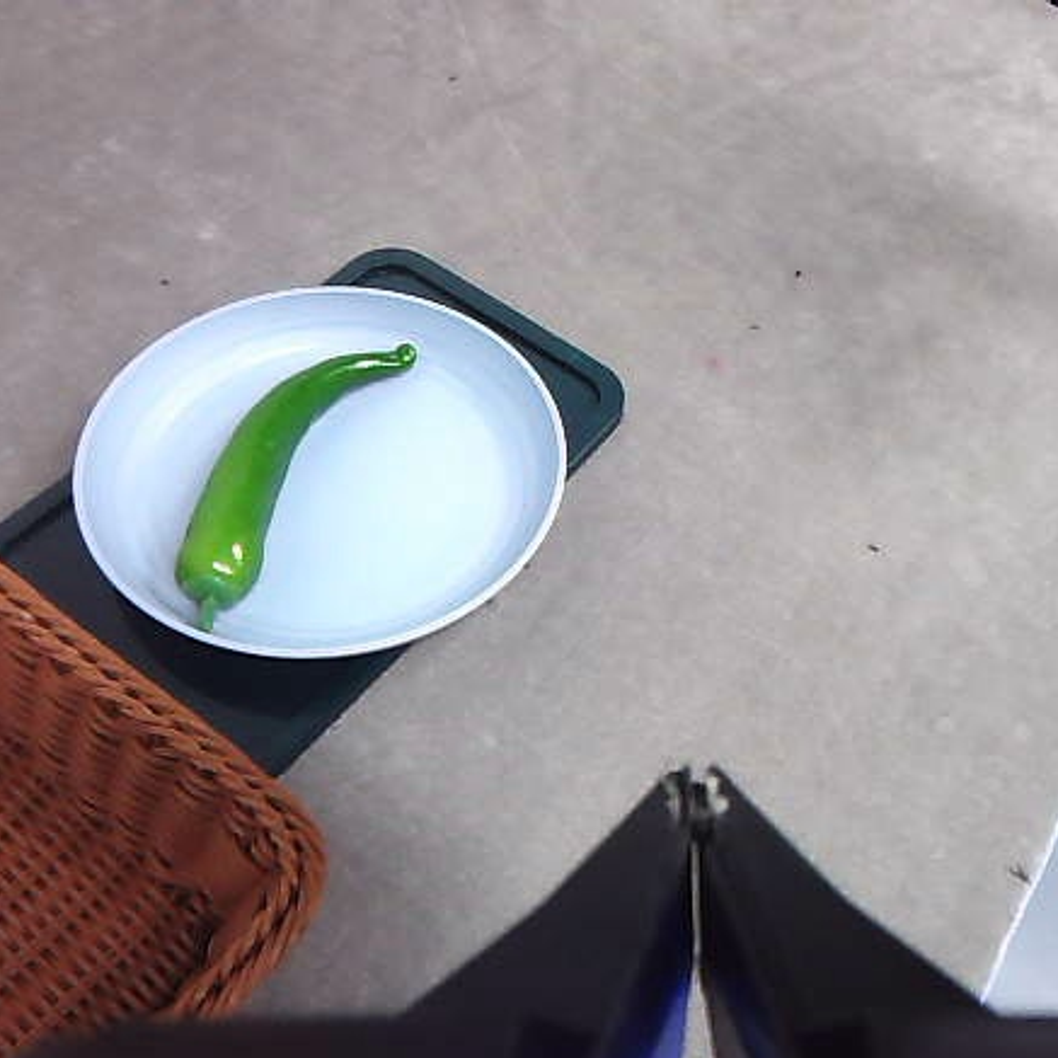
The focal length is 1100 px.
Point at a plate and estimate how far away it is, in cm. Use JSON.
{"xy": [422, 490], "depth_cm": 49.7}
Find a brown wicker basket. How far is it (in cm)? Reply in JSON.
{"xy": [105, 865], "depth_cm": 38.7}
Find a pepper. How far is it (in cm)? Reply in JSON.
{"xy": [228, 526], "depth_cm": 44.2}
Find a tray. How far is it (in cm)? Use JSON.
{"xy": [272, 703], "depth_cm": 43.6}
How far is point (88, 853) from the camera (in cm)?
38.7
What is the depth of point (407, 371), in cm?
53.1
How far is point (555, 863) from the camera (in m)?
0.420
